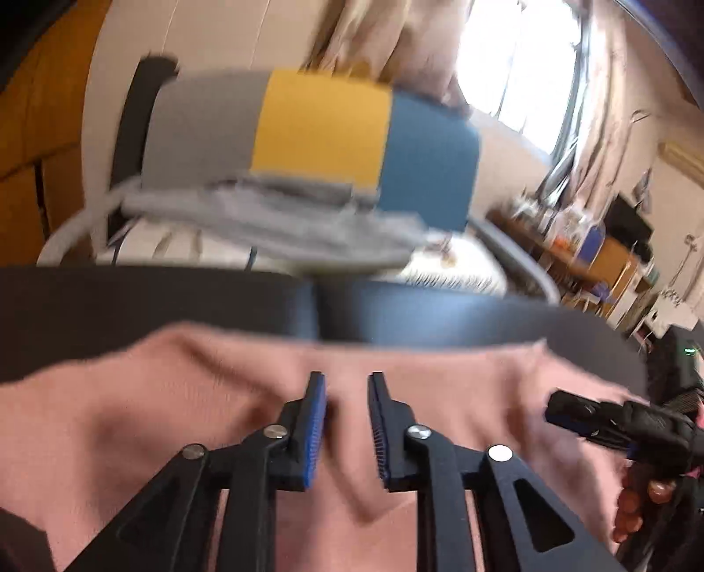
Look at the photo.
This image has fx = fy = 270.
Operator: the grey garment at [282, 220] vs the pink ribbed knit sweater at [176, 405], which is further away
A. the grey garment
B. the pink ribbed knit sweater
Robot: A
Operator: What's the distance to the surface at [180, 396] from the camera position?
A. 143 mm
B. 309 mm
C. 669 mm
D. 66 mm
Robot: A
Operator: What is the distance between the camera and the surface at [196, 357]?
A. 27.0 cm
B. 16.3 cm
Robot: B
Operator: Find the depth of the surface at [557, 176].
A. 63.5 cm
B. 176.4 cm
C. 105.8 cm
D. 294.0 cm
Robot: C
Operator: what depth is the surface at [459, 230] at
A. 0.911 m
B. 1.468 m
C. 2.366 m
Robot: A
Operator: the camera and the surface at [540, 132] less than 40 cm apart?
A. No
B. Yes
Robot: A
